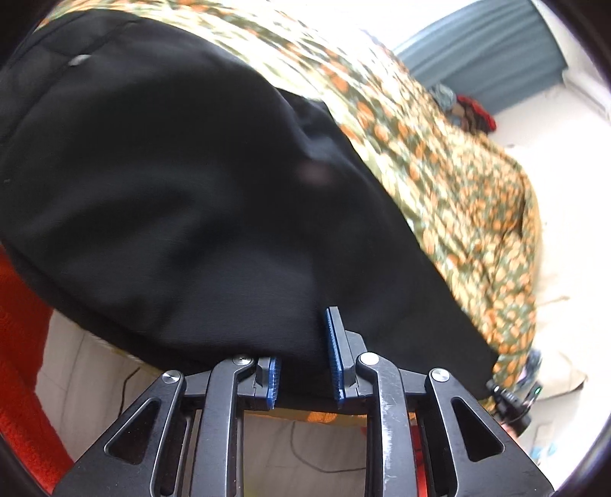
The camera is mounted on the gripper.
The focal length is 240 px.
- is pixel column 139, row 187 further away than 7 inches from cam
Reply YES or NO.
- NO
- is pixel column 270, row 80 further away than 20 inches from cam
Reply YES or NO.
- NO
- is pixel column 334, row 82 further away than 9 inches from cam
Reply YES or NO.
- YES
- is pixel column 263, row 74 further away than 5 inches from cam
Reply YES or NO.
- YES
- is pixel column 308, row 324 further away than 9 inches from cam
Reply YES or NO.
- NO
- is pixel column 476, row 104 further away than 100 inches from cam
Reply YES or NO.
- NO
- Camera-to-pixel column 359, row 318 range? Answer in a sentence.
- The distance from the camera to pixel column 359, row 318 is 6.1 inches.
